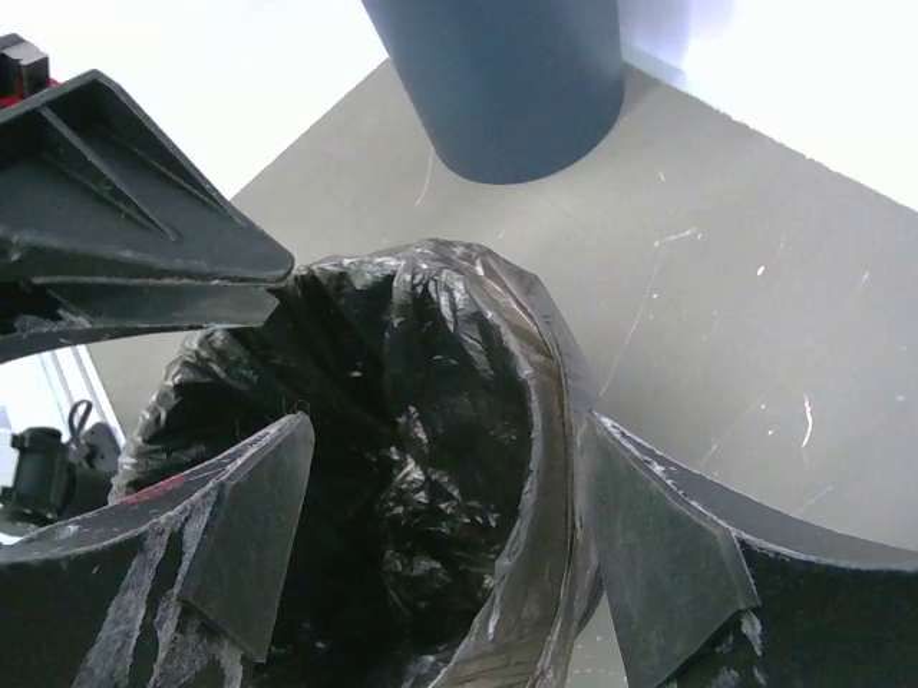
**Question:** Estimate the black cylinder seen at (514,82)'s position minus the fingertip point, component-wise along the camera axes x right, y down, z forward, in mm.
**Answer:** [52, -254, 342]

